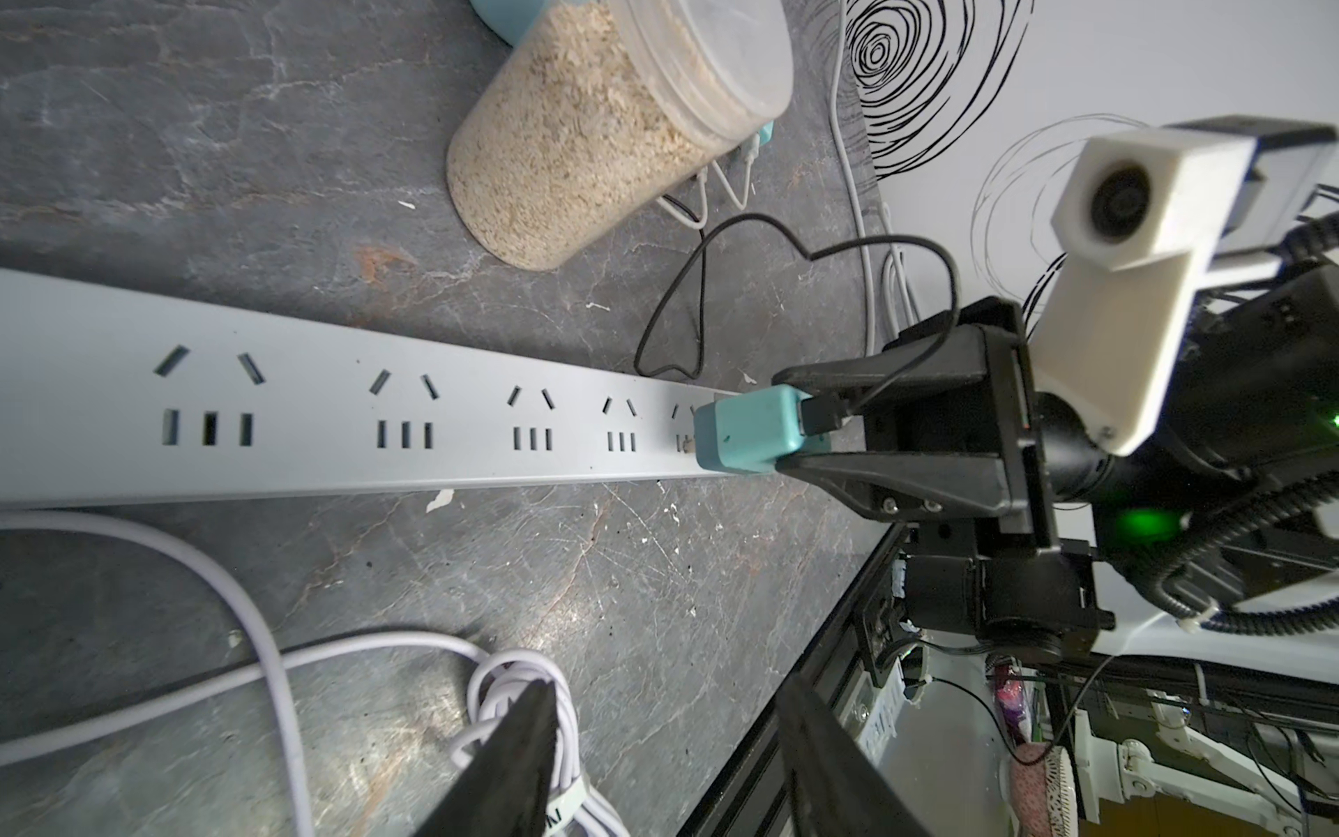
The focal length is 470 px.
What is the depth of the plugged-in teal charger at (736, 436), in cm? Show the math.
Actual size ≈ 4.9 cm
Edge pixels: (695, 447), (800, 421)
Size in pixels = √((800 - 695)² + (447 - 421)²) = 108 px
Depth = focal length · actual size / size in pixels = 470 · 4.9 / 108 = 21.3 cm
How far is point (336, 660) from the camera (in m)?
0.145
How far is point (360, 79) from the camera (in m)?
0.172
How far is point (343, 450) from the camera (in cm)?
12.7
